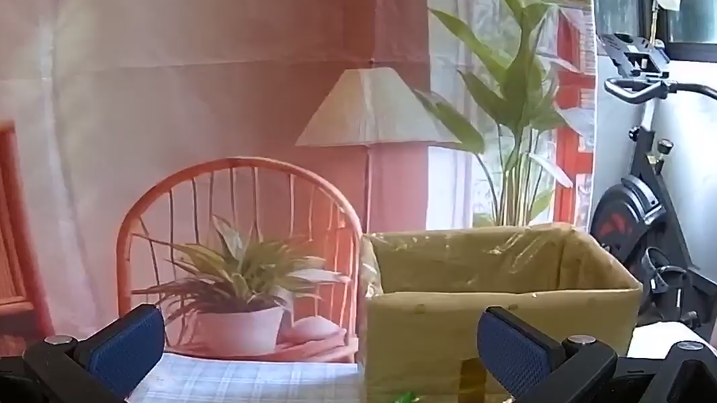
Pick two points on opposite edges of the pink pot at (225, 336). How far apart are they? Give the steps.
Physical span ≈ 13.9 cm
Opposite edges: (197, 338), (279, 330)
Span in pixels = √((279 − 197)² + (338 − 330)²) = 82 px
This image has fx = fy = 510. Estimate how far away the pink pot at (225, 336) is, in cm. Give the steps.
Depth = focal length × physical span ÷ span in pixels = 510 × 13.9 ÷ 82 = 86.5 cm
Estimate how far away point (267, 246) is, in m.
0.794
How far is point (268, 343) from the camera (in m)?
0.828
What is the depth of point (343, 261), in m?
0.835
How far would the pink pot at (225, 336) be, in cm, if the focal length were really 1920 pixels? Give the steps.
Depth = focal length × physical span ÷ span in pixels = 1920 × 13.9 ÷ 82 = 325.5 cm
